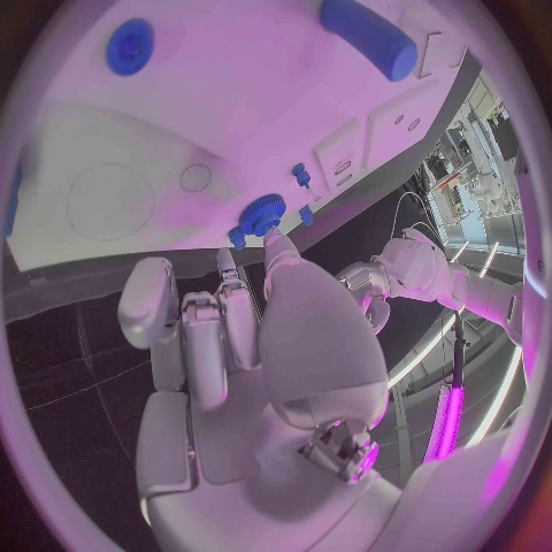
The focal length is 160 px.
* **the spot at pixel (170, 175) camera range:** 80 mm
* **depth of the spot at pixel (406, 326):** 996 mm
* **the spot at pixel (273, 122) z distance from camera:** 77 mm
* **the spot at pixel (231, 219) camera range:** 173 mm
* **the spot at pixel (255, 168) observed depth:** 120 mm
